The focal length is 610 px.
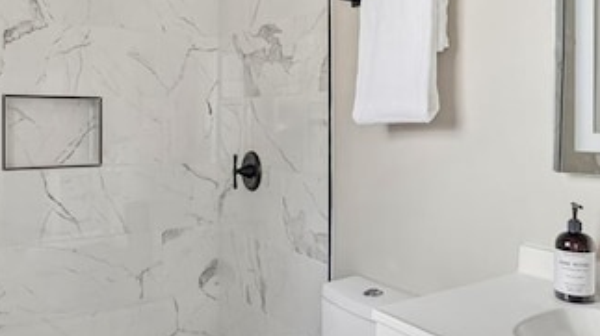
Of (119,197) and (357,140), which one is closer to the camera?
(357,140)

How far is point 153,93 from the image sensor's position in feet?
7.83

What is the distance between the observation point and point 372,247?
1.78 metres

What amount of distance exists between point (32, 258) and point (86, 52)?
764 millimetres

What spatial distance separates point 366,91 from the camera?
1.60 metres

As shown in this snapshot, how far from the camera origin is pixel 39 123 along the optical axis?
7.21 ft

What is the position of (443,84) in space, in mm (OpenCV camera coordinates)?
(356, -210, 1514)

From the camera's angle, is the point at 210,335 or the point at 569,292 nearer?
the point at 569,292

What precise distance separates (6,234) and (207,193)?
2.47 feet

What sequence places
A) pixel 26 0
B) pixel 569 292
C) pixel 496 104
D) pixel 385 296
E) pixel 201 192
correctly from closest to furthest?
pixel 569 292, pixel 496 104, pixel 385 296, pixel 26 0, pixel 201 192

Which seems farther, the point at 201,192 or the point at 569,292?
the point at 201,192

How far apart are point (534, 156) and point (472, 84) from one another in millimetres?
234

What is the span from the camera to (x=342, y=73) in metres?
1.85

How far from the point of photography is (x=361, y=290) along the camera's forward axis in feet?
5.57

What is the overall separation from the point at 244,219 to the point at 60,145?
74 centimetres

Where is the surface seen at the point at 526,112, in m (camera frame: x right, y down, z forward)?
(0.49, -0.12, 1.32)

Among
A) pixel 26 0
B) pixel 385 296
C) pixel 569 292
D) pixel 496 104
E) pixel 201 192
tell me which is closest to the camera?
pixel 569 292

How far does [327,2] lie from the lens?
1899mm

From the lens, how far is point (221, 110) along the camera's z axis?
251cm

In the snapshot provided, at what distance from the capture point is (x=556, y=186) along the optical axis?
127 cm

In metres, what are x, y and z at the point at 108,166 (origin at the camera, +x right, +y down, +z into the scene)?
(-0.72, -0.01, 2.32)

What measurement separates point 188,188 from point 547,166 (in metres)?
1.55

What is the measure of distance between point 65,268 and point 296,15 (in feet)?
4.06
